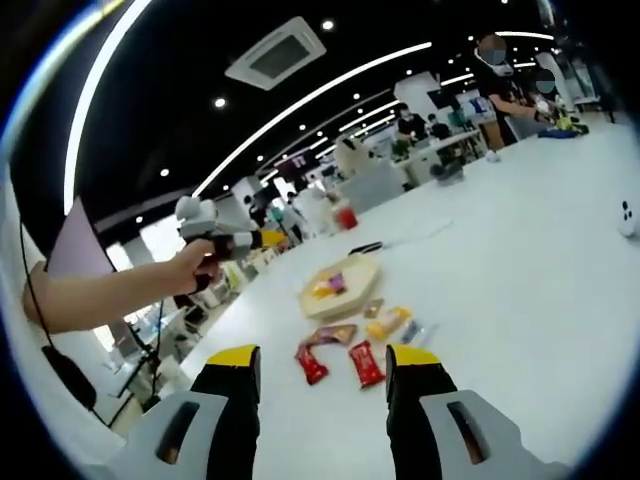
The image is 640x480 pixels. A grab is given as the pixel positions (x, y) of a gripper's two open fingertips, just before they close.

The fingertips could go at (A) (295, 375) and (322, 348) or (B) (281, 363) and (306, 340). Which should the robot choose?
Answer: A

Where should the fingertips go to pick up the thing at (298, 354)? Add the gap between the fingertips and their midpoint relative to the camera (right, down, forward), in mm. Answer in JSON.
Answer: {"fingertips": [[299, 372], [317, 350]], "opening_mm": 52, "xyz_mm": [-26, 190, 319]}

